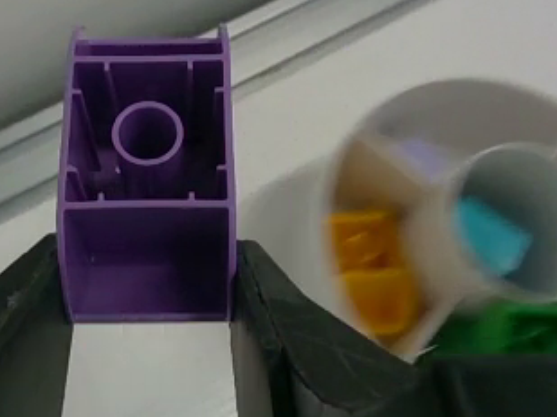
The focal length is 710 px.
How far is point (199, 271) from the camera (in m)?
0.141
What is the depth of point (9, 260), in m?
0.366
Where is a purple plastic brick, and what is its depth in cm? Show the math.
Pixel: (166, 94)
Edge pixels: (146, 40), (146, 320)
Apparent size = 320 - 40 = 280 px
Actual size ≈ 5.4 cm
Depth = focal length × actual size / apparent size = 710 × 5.4 / 280 = 13.7 cm
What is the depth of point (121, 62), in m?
0.134
